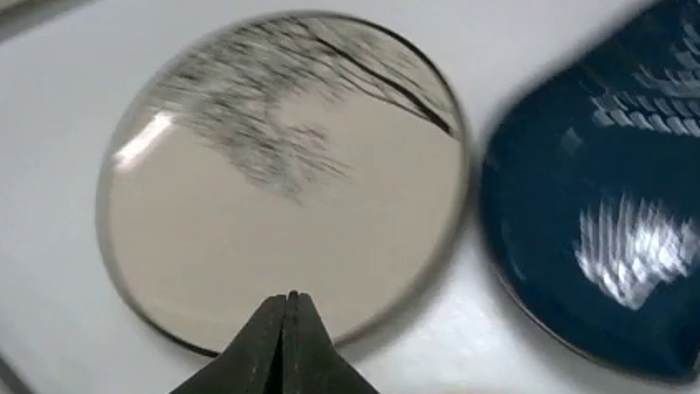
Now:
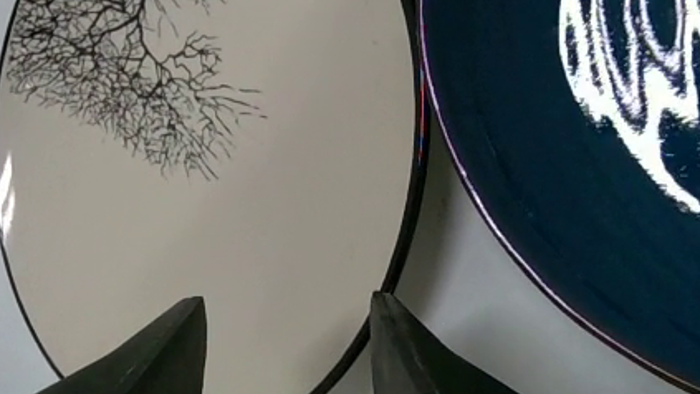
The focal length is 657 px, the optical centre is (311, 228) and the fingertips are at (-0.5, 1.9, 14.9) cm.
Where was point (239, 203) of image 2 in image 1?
[314, 224]
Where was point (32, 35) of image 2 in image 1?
[182, 77]
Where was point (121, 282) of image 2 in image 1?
[201, 246]
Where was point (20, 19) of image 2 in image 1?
[177, 64]
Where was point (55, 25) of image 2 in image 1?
[203, 78]
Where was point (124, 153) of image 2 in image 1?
[231, 172]
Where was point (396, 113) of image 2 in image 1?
[440, 204]
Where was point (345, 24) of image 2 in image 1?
[418, 151]
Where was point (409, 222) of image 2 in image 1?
[440, 255]
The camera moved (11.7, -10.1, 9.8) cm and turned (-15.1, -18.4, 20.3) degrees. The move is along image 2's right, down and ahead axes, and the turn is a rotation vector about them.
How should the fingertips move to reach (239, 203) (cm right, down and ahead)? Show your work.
Same point in image 1: (314, 224)
Lens distortion: small
Without the rotation = (314, 224) rotated by (15.1, 18.4, -20.3) degrees = (499, 3)
Shift in x = 499 - 239 = 260 px
Pixels from centre = 499 - 311 = 188 px
Depth = (focal length * move right - pixels from centre * move ahead) / shift = (657 * 11.7 - 188 * 9.8) / 260 = (7686.9 - 1842.4) / 260 = 5844.5 / 260 = 22.5 cm
Right of the camera = (x - centre x) * depth / focal length = (239 - 311) * 22.5 / 657 = -2.5 cm
Down from the camera = (y - centre y) * depth / focal length = (203 - 228) * 22.5 / 657 = -0.9 cm
From the fingertips = (right, down, depth) - fingertips = (-2.5, -0.9, 22.5) - (-0.5, 1.9, 14.9) = (-2.0, -2.8, 7.6) cm
Between the fingers? no
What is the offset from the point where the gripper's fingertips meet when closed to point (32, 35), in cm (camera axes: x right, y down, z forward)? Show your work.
Same point in image 1: (182, 77)
Lens distortion: small
Without the rotation = (182, 77) rotated by (15.1, 18.4, -20.3) degrees = (310, -91)
Shift in x = 310 - 32 = 278 px
Pixels from centre = 310 - 311 = -1 px
Depth = (focal length * move right - pixels from centre * move ahead) / shift = (657 * 11.7 - (-1) * 9.8) / 278 = (7686.9 - (-9.8)) / 278 = 7696.7 / 278 = 27.7 cm
Right of the camera ~ -11.9 cm
Down from the camera ~ -8.2 cm
From the fingertips = (right, down, depth) - fingertips = (-11.9, -8.2, 27.7) - (-0.5, 1.9, 14.9) = (-11.4, -10.1, 12.8) cm
Between the fingers? no
